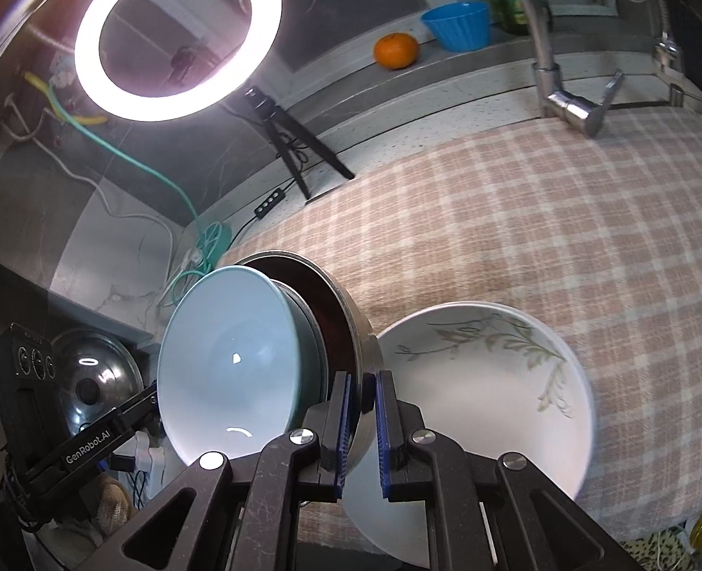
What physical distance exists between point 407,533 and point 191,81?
19.81 inches

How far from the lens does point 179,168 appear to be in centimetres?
50.8

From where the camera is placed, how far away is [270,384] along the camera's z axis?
0.457ft

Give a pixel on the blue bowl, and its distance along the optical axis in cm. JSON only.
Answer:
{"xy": [228, 354], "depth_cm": 15.2}

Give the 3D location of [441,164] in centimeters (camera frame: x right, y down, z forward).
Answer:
(10.4, -14.4, 31.5)

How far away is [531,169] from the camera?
24.8 centimetres

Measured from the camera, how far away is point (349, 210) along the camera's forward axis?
0.366 meters

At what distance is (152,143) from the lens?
1.432 ft

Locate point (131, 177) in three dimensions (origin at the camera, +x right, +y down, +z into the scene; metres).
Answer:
(-0.499, -0.253, 0.496)

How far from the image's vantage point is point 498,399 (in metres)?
0.174

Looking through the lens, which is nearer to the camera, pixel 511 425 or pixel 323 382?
pixel 323 382

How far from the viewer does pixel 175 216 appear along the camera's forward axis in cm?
63.2

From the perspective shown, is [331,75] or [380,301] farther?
[331,75]

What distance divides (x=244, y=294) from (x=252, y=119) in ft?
1.141

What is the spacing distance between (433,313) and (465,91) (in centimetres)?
39.4

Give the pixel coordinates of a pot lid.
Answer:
(94, 377)

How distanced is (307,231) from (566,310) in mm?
320

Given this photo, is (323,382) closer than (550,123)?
Yes

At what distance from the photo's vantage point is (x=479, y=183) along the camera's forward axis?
277 mm
